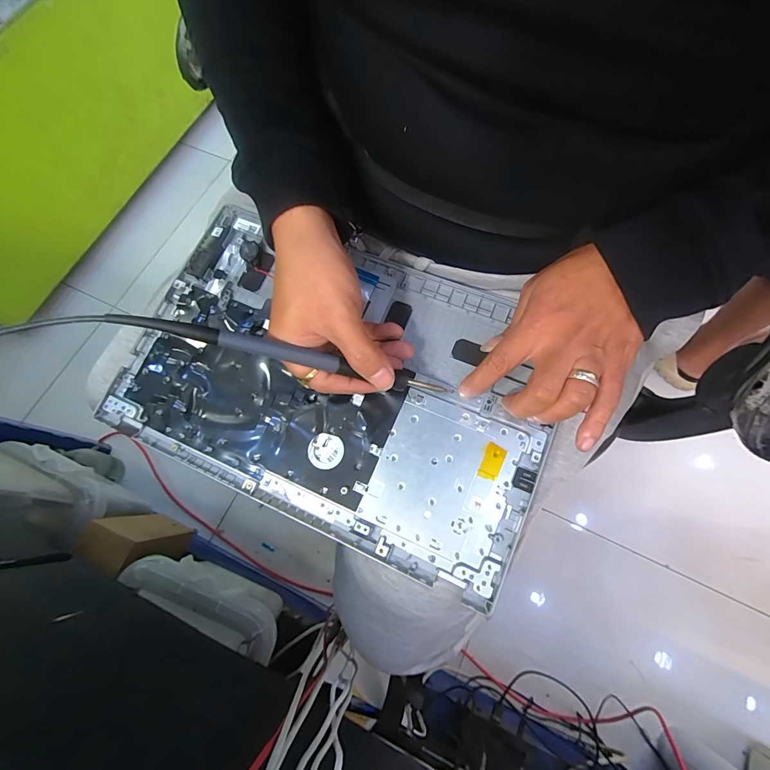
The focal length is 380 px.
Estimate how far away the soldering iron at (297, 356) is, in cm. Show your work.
Edge pixels: (112, 315), (446, 389)
True size parallel to the image plane ≈ 24.8 cm
Size in pixels = sqrt((446 - 112)^2 + (389 - 315)^2) = 342 px
Distance from the camera = focal length * true size / size in pixels = 380 * 24.8 / 342 = 27.6 cm
